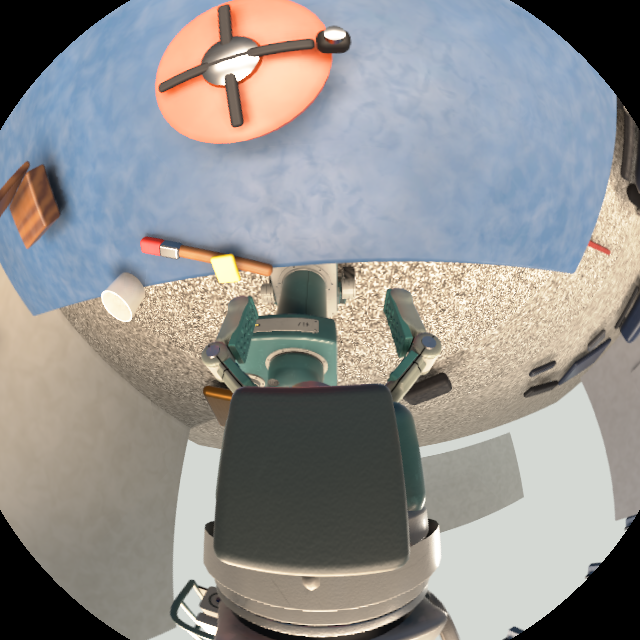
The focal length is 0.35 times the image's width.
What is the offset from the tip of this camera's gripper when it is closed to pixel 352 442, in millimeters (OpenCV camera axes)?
(6, 30, -87)

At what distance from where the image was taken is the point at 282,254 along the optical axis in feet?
1.090

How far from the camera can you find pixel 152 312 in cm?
159.9

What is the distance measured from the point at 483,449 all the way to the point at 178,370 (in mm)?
12904

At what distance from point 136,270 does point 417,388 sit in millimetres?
2424

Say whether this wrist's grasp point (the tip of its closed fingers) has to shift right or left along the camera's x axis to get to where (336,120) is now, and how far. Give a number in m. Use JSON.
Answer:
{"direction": "right", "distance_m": 0.020}

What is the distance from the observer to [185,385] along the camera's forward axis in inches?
102.64

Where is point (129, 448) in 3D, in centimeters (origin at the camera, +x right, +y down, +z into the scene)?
(-333.3, 224.8, 244.6)

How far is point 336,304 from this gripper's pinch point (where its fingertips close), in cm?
82.1

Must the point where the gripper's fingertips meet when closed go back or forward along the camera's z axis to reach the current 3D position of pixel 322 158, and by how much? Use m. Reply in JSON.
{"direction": "forward", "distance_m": 0.109}

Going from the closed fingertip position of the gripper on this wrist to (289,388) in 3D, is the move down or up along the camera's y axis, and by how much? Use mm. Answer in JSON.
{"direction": "down", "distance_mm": 23}

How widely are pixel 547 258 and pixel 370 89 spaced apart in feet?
1.575

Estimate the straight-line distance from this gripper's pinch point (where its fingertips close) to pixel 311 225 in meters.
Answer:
0.217

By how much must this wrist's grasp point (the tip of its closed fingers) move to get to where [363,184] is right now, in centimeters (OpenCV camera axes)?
(5.7, -16.7, 13.3)

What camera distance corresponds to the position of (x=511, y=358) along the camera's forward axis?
7.212 feet

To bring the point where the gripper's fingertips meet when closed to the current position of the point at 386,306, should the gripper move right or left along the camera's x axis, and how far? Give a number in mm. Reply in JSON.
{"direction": "right", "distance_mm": 35}

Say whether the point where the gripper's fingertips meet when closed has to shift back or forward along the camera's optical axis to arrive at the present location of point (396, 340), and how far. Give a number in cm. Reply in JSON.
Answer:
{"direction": "back", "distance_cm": 2.0}

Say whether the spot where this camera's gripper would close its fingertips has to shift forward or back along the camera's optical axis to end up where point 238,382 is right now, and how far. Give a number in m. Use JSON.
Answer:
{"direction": "back", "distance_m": 0.040}

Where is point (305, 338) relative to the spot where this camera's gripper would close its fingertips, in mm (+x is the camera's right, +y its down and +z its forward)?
(-32, 52, 383)

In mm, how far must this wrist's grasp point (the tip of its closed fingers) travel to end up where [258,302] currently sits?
1487
